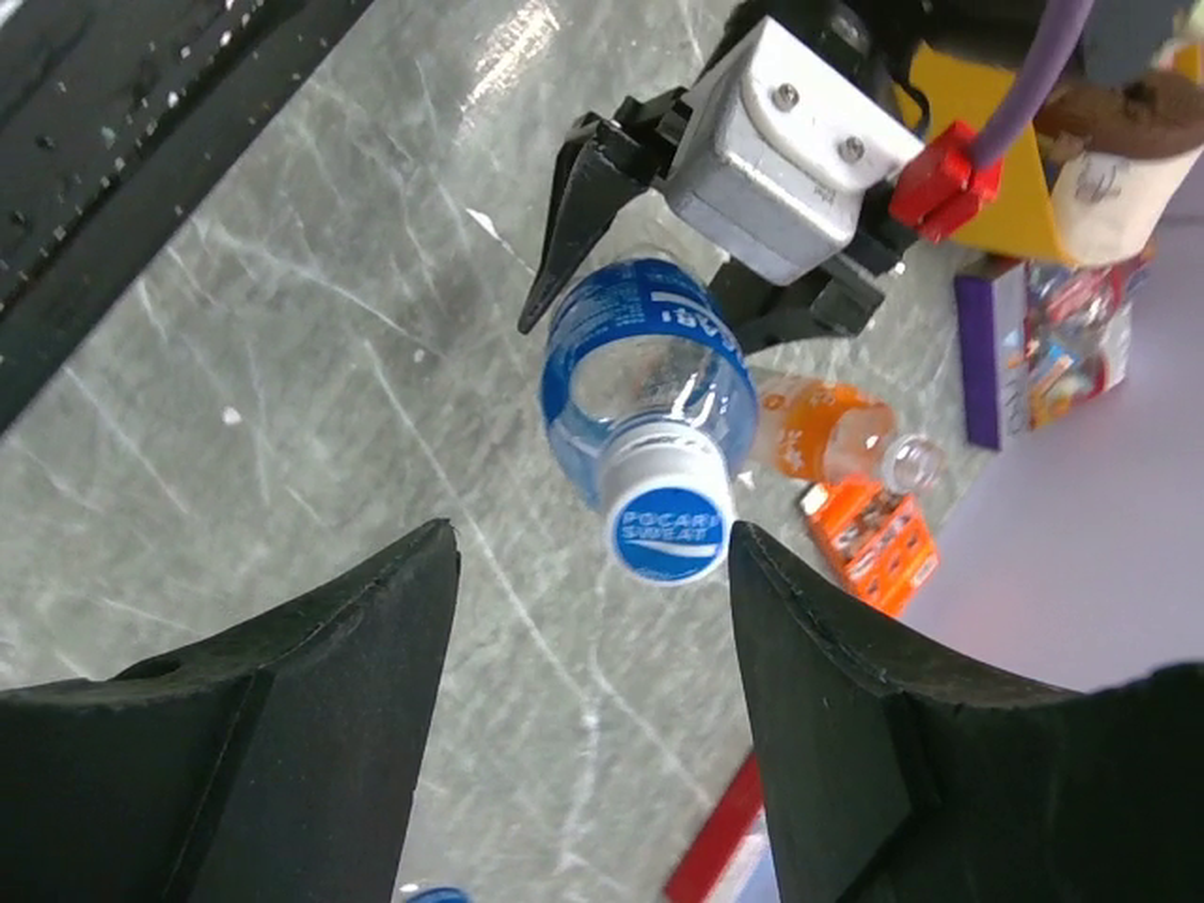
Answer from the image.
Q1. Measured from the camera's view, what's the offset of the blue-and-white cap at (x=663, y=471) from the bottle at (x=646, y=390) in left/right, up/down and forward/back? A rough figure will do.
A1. Right by 2 millimetres, down by 20 millimetres, back by 33 millimetres

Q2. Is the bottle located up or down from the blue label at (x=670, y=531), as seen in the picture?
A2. Up

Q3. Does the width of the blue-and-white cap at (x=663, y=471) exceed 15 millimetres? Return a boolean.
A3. True

